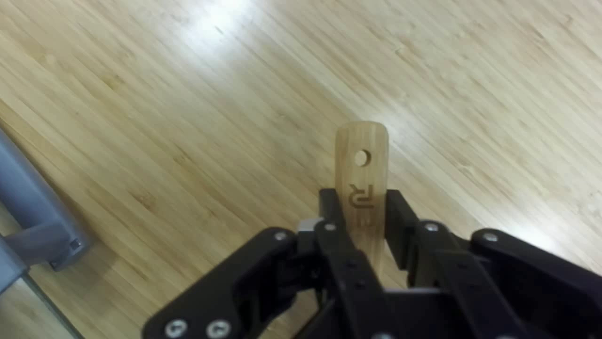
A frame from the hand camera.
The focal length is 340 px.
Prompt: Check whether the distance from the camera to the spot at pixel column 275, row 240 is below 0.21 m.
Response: Yes

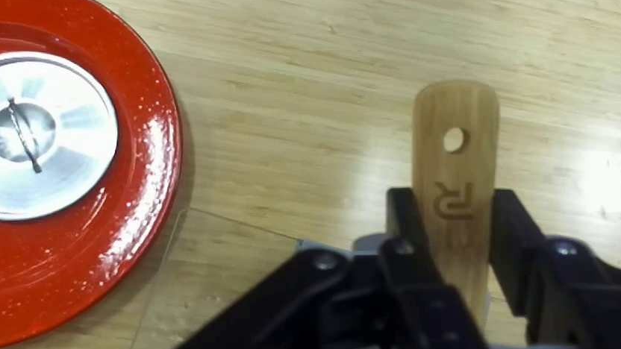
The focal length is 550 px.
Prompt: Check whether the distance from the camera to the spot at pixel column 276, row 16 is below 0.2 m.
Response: No

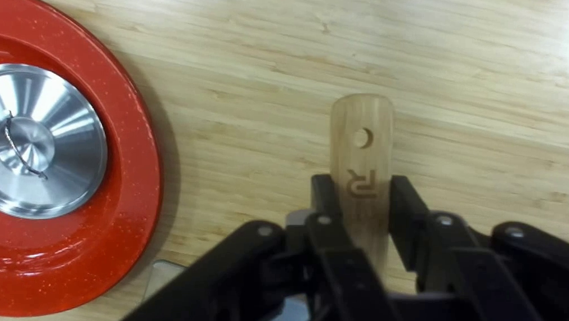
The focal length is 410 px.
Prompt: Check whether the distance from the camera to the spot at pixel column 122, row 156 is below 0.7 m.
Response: Yes

